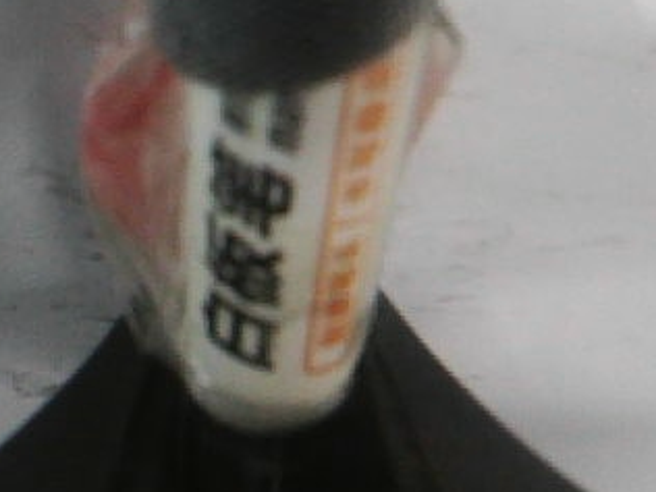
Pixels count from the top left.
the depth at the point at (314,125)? 8.1 centimeters
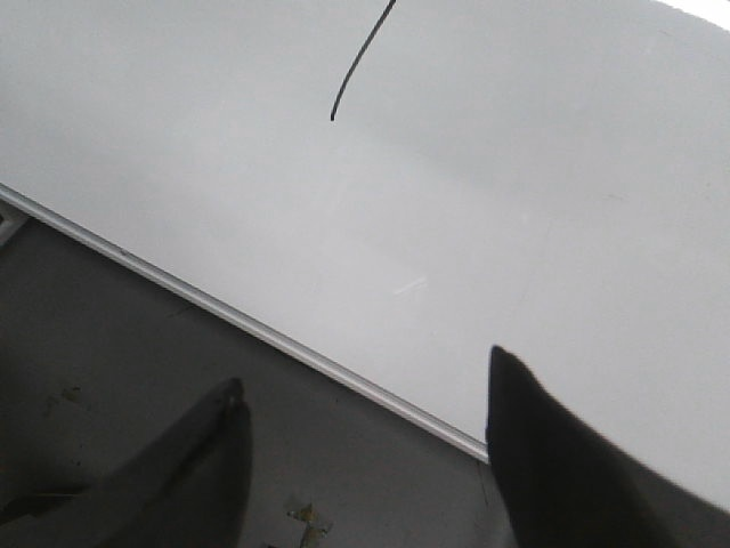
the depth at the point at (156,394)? 117.8 centimeters
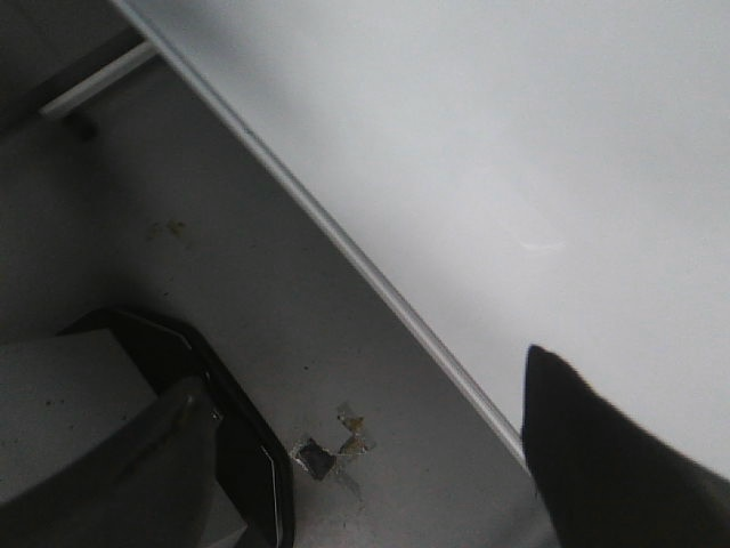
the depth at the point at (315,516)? 99.7 centimeters
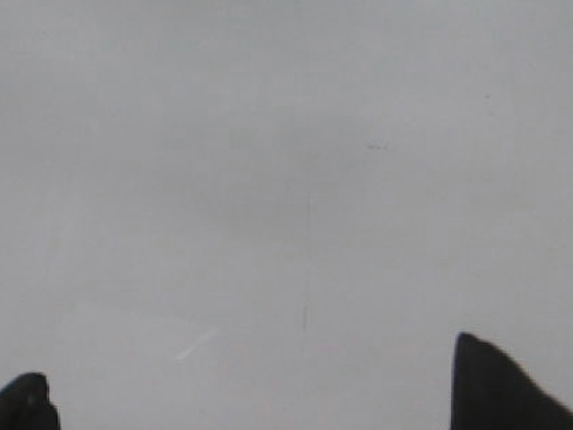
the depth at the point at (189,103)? 32.5 centimeters
